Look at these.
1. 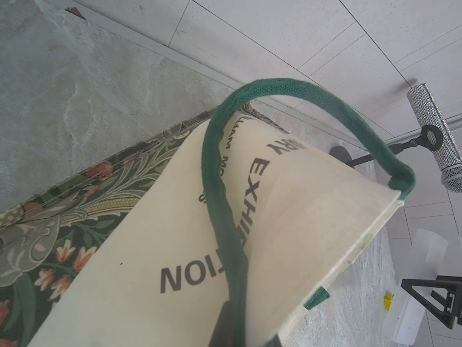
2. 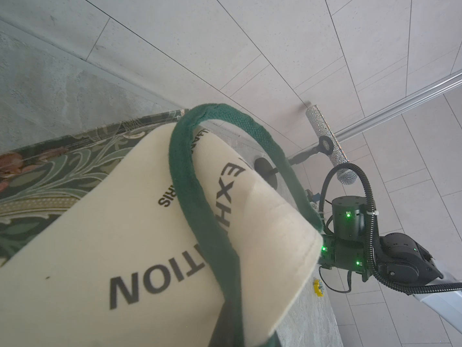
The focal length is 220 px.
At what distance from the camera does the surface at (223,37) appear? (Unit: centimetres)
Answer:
approximately 39 cm
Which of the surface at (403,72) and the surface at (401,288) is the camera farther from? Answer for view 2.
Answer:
the surface at (403,72)
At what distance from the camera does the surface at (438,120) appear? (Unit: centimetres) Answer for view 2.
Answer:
approximately 67 cm
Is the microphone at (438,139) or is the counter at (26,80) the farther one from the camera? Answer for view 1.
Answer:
the microphone
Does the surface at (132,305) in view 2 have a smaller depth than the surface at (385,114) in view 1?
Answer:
yes
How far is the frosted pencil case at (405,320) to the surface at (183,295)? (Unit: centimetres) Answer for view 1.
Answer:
approximately 49 cm
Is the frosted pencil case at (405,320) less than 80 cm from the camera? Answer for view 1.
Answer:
yes
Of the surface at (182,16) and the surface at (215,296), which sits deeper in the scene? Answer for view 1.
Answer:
the surface at (182,16)
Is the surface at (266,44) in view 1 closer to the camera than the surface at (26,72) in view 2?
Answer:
no
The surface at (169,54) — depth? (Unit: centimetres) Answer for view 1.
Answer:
approximately 36 cm
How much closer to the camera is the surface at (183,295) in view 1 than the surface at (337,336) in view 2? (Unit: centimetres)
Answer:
56 cm
